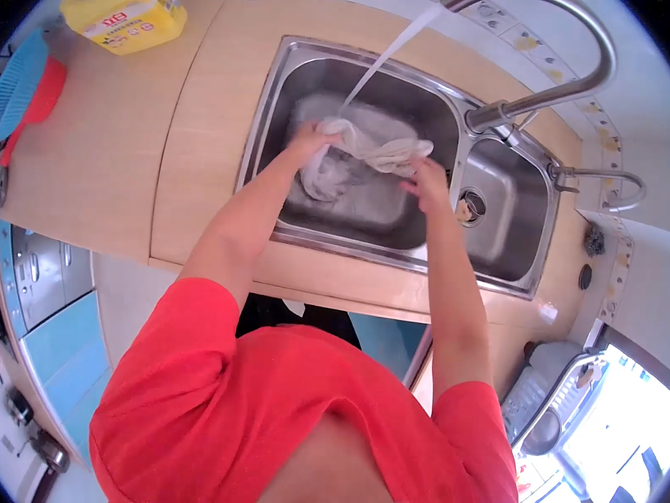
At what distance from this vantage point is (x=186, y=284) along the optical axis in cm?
21.1

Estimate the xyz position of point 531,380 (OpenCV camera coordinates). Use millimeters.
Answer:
(504, 316, 445)

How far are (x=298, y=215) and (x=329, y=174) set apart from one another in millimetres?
115

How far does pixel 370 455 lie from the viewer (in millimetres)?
156

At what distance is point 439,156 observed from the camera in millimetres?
551

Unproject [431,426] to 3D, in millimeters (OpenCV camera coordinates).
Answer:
(100, 175, 203)

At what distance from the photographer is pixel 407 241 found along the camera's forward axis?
589mm

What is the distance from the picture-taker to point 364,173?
57.3 cm

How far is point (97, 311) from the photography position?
1.068 m

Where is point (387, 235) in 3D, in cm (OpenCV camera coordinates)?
(12.1, -3.8, 58.8)

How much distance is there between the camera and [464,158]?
433 millimetres

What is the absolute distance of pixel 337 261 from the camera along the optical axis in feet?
1.424

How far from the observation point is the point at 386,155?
1.684 feet
